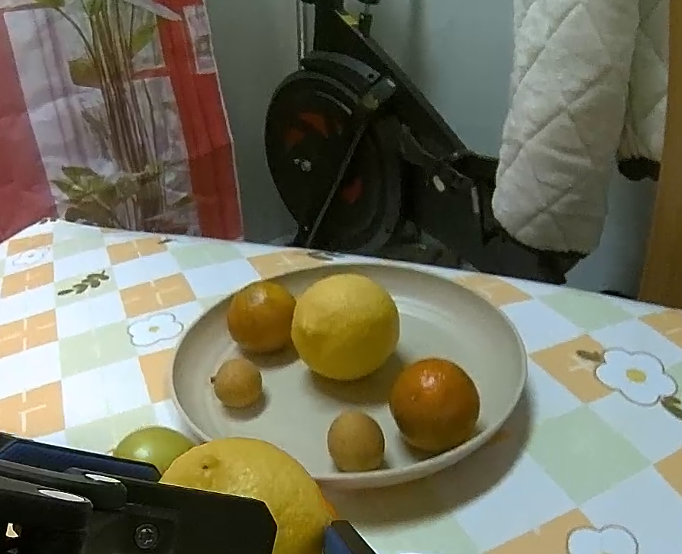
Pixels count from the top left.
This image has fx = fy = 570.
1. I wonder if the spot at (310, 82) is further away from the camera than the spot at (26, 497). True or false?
true
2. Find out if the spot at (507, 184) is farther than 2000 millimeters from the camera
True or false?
false
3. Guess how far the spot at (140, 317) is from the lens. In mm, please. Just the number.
404
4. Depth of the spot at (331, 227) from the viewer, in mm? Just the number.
1431
